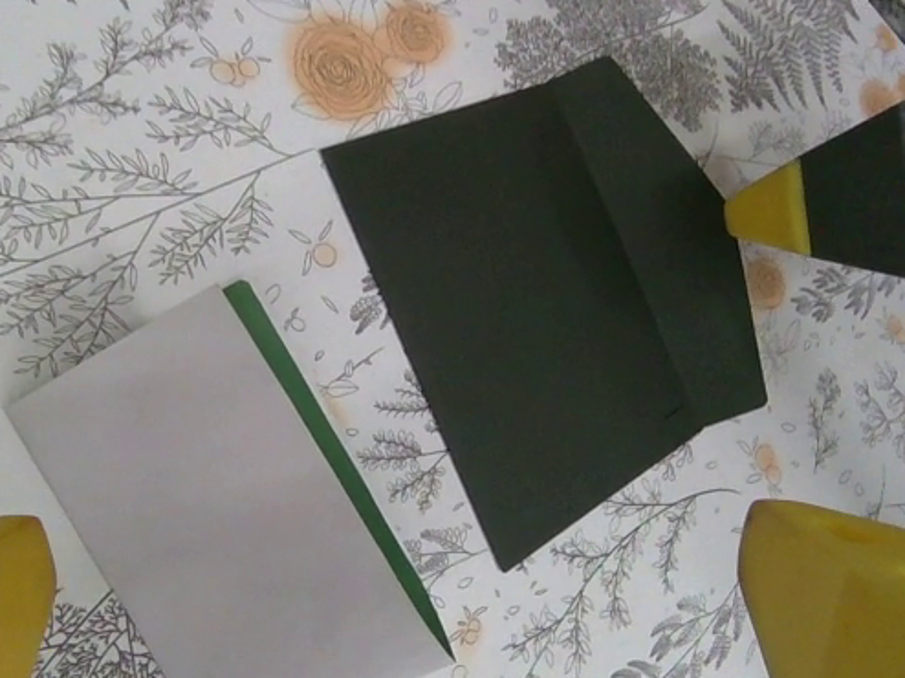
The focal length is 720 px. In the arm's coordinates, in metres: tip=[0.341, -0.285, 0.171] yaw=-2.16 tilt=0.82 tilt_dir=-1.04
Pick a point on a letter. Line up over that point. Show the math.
Letter: pixel (206, 523)
Spot straight below the gripper: (206, 512)
Gap right in the image ~ 0.001 m
Gap up in the image ~ -0.003 m
Image right, in the arm's axes = (cos(yaw), sin(yaw)) = (cos(-2.16), sin(-2.16)) = (-0.556, -0.831)
Image up, in the arm's axes = (-sin(yaw), cos(yaw)) = (0.831, -0.556)
Move = gap right * image right + gap up * image up = 0.001 * (-0.556, -0.831) + (-0.003) * (0.831, -0.556) = (-0.003, 0.001) m
Target = tip + move = (0.341, -0.285) + (-0.003, 0.001) = (0.338, -0.284) m
Distance to move = sqrt((-0.003)**2 + 0.001**2) = 0.003 m
Lined up to begin with (within 0.02 m)? 0.003 < 0.02, so yes
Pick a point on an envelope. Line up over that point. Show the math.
Envelope: pixel (535, 328)
Spot straight below the gripper: (206, 512)
Gap right in the image ~ 0.138 m
Gap up in the image ~ 0.068 m
Image right, in the arm's axes = (cos(yaw), sin(yaw)) = (cos(-2.16), sin(-2.16)) = (-0.556, -0.831)
Image up, in the arm's axes = (-sin(yaw), cos(yaw)) = (0.831, -0.556)
Move = gap right * image right + gap up * image up = 0.138 * (-0.556, -0.831) + 0.068 * (0.831, -0.556) = (-0.020, -0.152) m
Target = tip + move = (0.341, -0.285) + (-0.020, -0.152) = (0.321, -0.437) m
Distance to move = sqrt((-0.020)**2 + (-0.152)**2) = 0.153 m
Lined up to begin with (within 0.02 m)? 0.153 >= 0.02, so no
